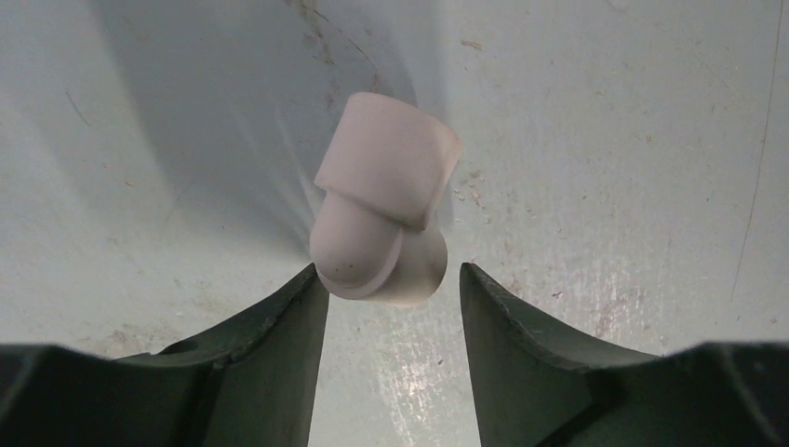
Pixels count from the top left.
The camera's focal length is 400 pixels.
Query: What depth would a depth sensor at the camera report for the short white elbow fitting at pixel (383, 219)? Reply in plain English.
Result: 4.8 inches or so.
